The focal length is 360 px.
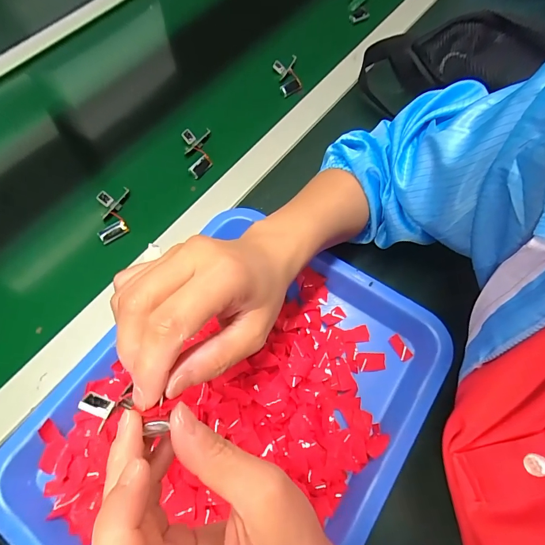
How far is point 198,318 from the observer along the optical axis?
0.159 metres

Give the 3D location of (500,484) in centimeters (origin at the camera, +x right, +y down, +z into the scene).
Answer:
(13.5, 12.5, 21.1)

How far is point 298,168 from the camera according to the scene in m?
0.457

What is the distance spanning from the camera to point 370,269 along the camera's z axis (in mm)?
379

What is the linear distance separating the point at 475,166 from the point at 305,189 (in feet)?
0.430

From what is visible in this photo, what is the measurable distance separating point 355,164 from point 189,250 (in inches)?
7.62

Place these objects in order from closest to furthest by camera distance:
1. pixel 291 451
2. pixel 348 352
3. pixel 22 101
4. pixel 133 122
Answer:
pixel 291 451
pixel 348 352
pixel 22 101
pixel 133 122

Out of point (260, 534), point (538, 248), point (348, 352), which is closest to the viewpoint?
point (260, 534)

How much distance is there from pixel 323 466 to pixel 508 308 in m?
0.187

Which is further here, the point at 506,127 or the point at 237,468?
the point at 506,127

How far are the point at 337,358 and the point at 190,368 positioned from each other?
0.640ft

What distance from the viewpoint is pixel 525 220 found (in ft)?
0.717

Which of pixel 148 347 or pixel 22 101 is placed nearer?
pixel 148 347

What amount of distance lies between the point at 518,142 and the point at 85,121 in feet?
4.418

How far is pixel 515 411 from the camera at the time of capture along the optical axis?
211 millimetres

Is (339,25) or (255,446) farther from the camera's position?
(339,25)

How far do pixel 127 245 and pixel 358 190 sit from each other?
57.95 inches

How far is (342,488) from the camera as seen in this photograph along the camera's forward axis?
0.287 metres

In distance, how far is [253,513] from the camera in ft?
0.490

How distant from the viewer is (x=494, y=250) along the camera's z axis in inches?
10.82

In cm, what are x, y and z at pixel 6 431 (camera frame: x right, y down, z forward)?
(-23.4, 14.0, 31.5)

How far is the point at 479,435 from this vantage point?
0.741 ft

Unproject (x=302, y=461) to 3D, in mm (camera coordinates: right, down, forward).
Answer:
(24, 152, 289)
